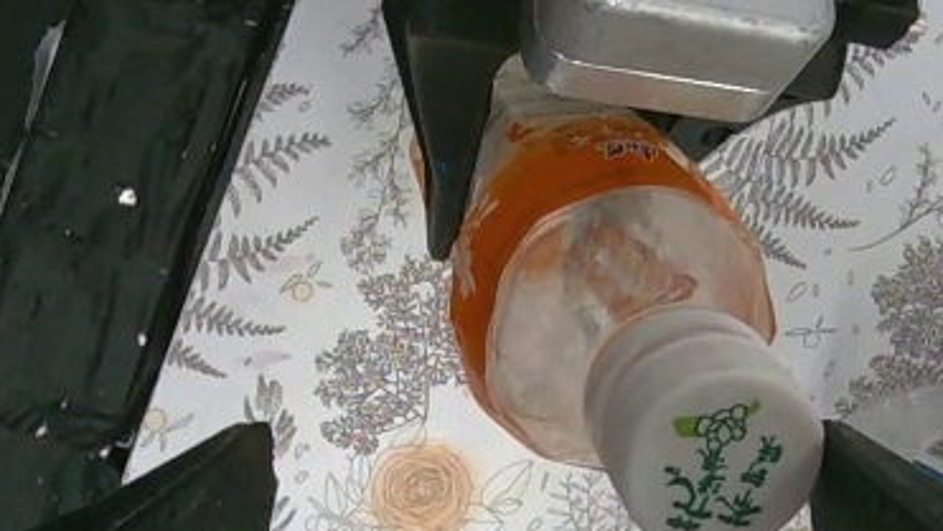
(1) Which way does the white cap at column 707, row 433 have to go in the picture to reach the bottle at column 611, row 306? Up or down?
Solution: Up
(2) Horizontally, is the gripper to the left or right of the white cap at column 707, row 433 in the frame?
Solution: Left
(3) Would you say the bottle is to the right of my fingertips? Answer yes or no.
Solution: Yes
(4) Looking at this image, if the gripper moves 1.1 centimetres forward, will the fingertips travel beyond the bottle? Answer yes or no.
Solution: No
